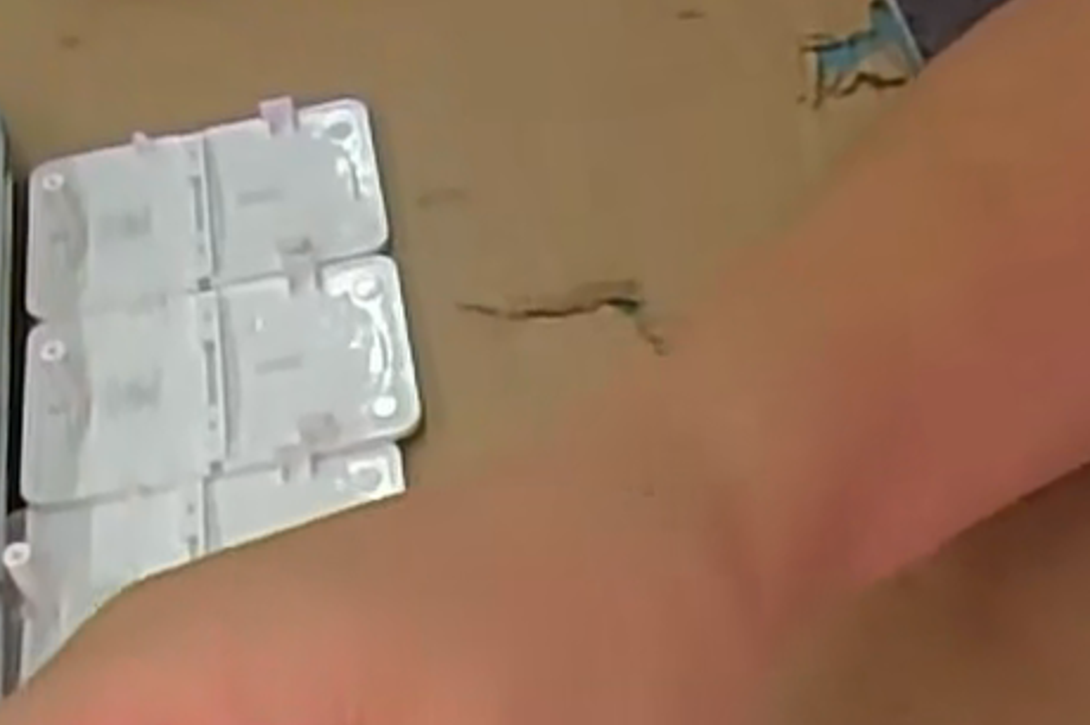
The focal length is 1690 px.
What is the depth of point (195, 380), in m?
0.372
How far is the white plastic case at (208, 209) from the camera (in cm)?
40.6
